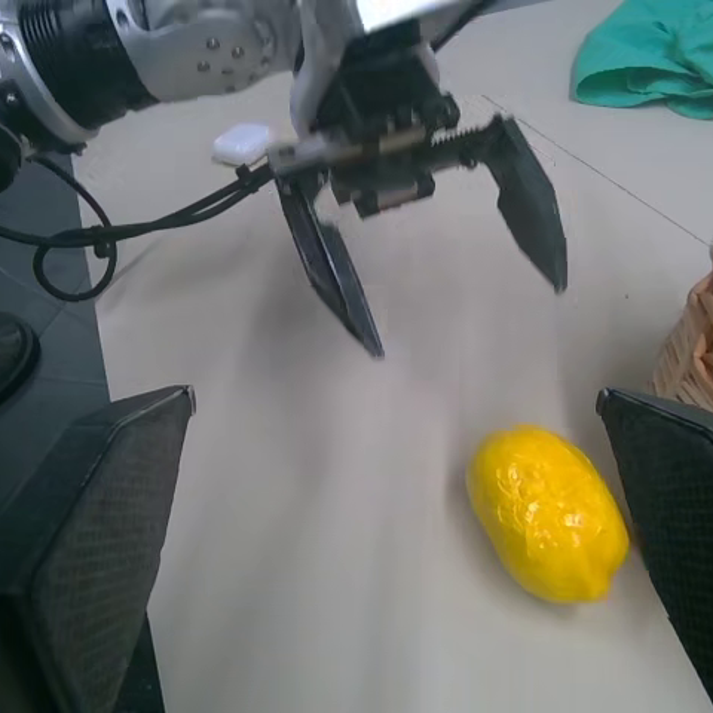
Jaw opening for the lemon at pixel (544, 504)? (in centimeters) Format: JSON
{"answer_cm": 4.8}
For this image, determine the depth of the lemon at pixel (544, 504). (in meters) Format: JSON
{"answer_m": 0.213}
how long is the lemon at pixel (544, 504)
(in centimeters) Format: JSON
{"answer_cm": 6.9}
